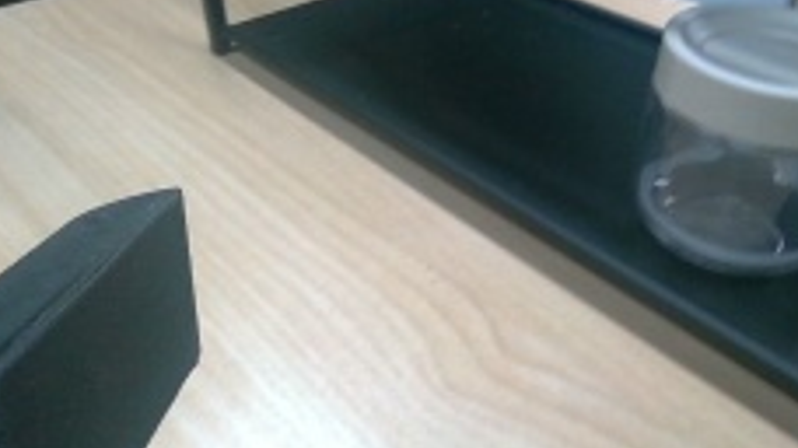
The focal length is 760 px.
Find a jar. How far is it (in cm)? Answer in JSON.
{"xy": [768, 141], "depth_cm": 24.3}
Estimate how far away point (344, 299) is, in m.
0.297
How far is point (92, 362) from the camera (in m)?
0.067
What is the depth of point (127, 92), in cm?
42.6
